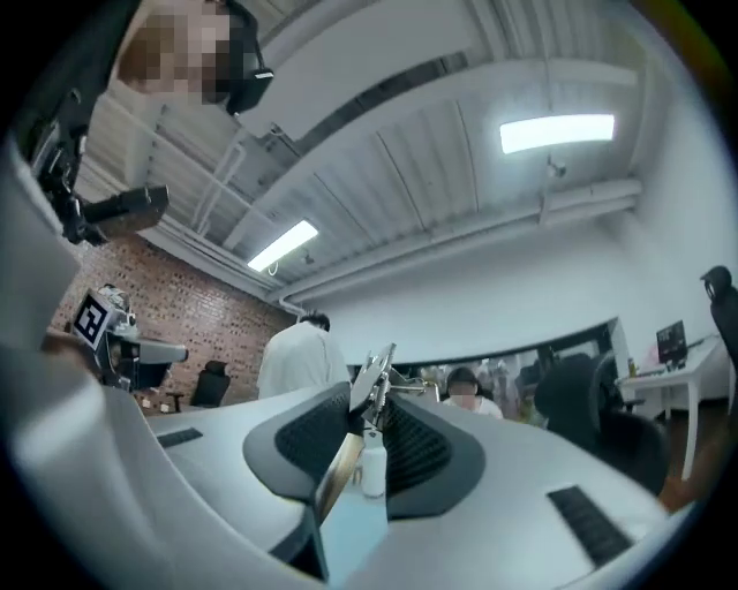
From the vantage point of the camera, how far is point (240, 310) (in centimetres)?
454.5

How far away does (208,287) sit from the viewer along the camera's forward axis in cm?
384.0

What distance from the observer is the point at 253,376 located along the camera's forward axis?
4356 mm

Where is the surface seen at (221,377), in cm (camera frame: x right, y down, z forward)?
(-325.9, 186.7, 296.5)

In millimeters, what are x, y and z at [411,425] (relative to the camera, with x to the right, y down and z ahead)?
(21, 66, 73)

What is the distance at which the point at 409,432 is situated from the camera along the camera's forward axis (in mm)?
74

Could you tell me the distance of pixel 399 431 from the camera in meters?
0.082

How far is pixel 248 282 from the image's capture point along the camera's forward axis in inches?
182.26

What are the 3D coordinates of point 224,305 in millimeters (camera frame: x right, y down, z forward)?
(-4145, 364, 4156)

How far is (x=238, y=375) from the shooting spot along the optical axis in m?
4.012

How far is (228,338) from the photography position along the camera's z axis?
408.4 centimetres

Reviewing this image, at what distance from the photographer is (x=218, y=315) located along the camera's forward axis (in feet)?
13.031
